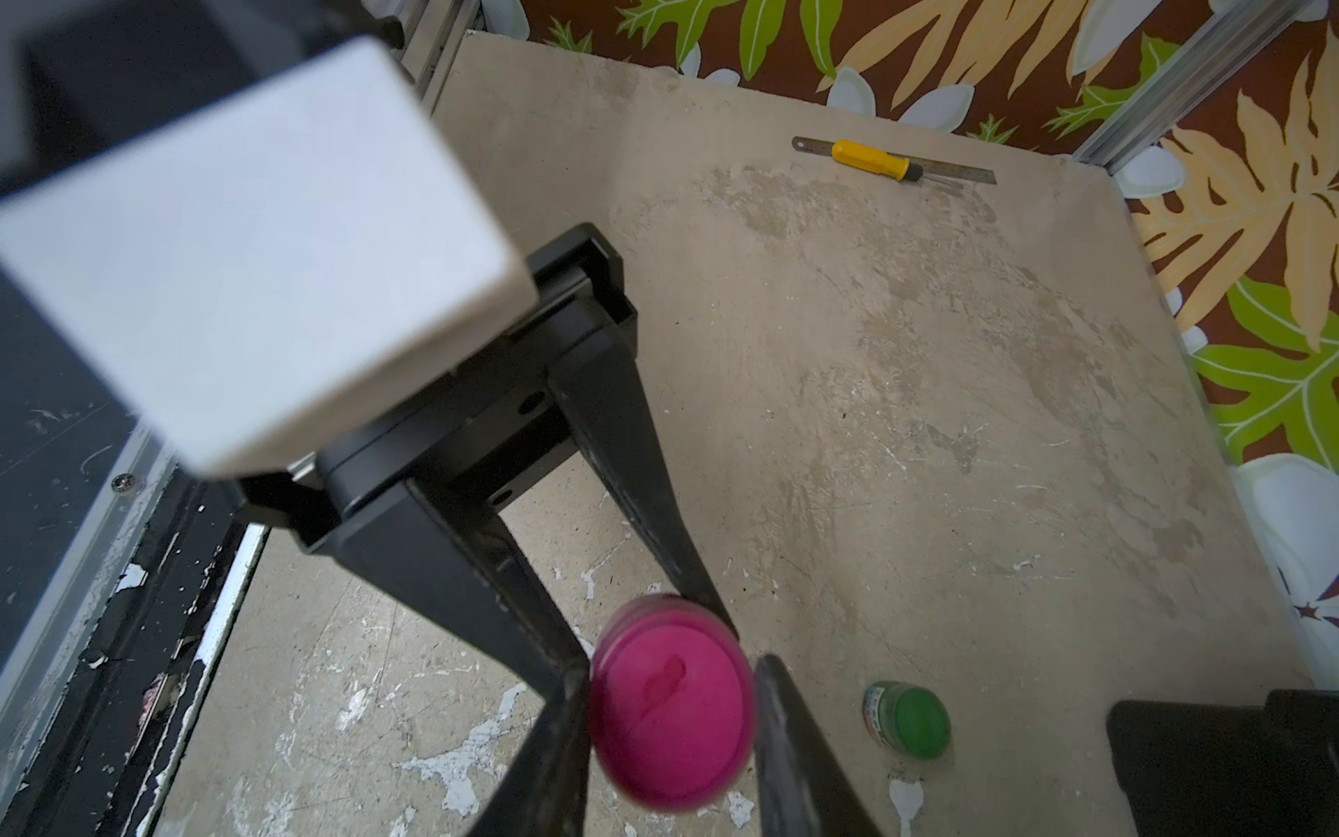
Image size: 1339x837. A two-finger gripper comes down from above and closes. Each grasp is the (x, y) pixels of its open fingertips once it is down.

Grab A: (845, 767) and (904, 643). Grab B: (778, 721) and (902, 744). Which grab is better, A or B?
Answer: A

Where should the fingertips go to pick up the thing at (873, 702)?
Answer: [[890, 772], [892, 662]]

